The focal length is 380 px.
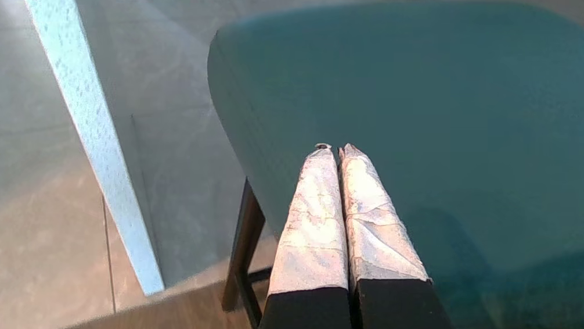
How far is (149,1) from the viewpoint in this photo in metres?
1.669

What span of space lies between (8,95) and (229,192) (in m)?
0.768

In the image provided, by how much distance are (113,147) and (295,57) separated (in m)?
0.306

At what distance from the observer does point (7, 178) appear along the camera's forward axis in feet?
3.111

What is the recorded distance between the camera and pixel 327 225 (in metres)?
0.094

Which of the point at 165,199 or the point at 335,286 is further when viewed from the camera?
the point at 165,199

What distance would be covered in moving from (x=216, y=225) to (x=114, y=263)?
236 millimetres

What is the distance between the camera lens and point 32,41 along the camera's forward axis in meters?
1.361

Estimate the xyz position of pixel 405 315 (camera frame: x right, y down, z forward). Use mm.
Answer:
(22, 30, 72)

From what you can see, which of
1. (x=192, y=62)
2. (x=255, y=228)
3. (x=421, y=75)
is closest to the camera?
(x=421, y=75)

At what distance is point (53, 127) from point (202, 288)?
681 millimetres

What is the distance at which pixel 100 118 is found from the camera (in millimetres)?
471

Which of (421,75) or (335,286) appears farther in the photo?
(421,75)

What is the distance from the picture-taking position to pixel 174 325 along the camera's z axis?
73.0cm

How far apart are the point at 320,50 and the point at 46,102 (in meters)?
1.137

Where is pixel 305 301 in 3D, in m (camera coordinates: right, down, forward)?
(0.003, 0.028, 0.075)

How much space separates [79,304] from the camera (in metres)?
0.748

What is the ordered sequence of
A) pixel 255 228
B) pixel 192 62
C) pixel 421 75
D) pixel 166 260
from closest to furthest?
pixel 421 75 → pixel 255 228 → pixel 166 260 → pixel 192 62

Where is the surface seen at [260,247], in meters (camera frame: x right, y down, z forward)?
(-0.074, 0.194, 0.881)

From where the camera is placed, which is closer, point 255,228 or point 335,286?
point 335,286

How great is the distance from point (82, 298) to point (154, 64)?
2.844 ft

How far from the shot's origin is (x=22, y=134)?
1.058m

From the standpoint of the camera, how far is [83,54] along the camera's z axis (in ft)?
1.367
